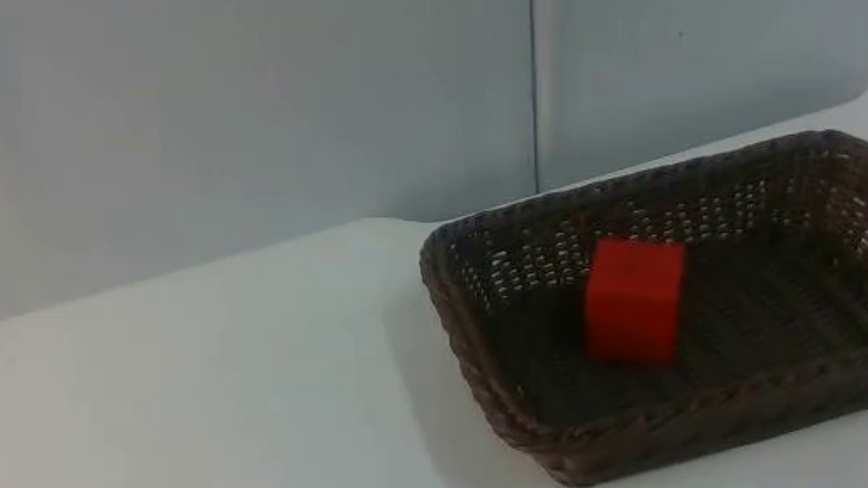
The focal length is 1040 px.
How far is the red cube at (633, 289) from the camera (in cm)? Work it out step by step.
True span ≈ 6.7 cm
Opposite edges: (627, 360), (638, 242)
Apparent span = √((638 − 627)² + (360 − 242)²) = 119 px
Depth = focal length × true span / apparent span = 1040 × 6.7 / 119 = 58.6 cm
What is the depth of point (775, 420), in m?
0.549
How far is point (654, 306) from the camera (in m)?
0.562
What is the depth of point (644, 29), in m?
0.720
